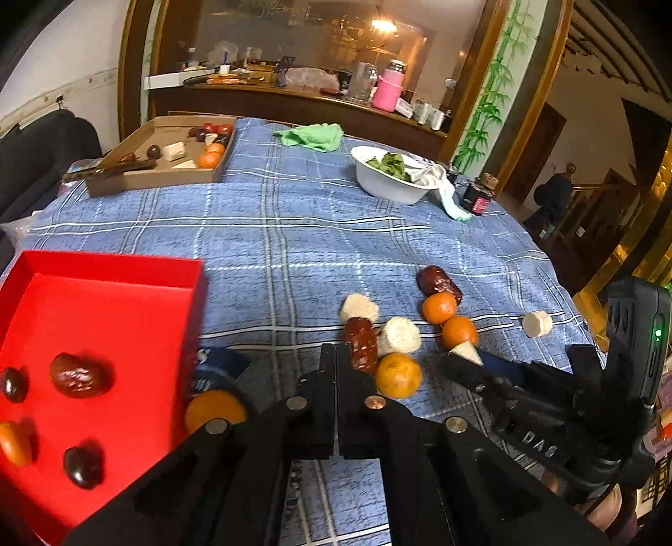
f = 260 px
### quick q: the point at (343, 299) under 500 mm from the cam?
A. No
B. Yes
B

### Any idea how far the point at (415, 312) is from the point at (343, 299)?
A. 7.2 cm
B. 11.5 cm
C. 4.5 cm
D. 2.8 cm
A

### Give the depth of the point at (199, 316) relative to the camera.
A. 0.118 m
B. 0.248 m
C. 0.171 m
C

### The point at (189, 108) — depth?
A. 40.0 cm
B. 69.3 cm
B

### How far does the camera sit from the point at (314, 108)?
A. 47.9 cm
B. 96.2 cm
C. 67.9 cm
C

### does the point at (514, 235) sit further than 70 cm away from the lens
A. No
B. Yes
A

